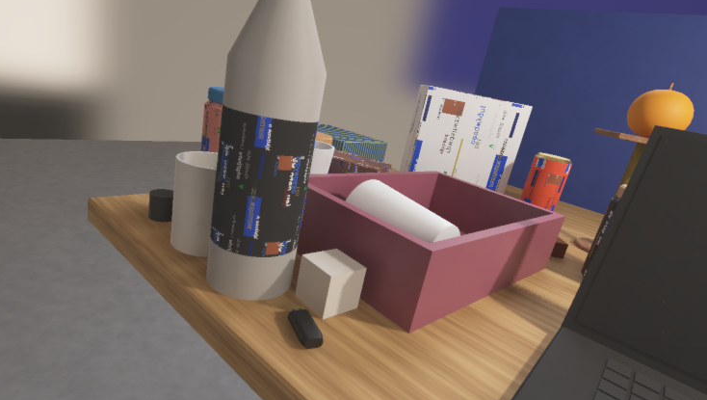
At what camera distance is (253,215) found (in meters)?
0.30

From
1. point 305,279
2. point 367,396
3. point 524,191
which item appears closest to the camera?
point 367,396

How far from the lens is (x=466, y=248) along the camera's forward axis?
349mm

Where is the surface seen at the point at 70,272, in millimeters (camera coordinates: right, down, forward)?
(-1372, 351, 1874)

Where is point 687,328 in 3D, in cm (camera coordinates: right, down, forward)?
(26.8, 10.4, 33.2)

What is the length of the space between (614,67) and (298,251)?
895mm

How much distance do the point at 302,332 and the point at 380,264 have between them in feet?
0.31

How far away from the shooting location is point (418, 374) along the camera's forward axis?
0.28 m

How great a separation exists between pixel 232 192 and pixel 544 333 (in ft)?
1.01

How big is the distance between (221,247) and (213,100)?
0.21 m

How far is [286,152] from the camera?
296 millimetres

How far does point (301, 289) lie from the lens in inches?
13.39

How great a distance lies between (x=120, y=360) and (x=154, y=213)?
4.306ft

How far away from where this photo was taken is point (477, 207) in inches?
23.35

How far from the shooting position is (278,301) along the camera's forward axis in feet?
1.09

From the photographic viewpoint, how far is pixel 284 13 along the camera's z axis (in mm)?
278

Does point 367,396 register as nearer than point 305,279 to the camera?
Yes

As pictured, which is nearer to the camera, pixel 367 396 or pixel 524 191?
pixel 367 396

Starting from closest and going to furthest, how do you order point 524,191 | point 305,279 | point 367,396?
point 367,396 < point 305,279 < point 524,191

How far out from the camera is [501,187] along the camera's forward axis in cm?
68.6

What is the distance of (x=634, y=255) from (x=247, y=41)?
1.216 ft

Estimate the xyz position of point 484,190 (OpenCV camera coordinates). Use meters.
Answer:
(0.186, -0.013, 0.584)
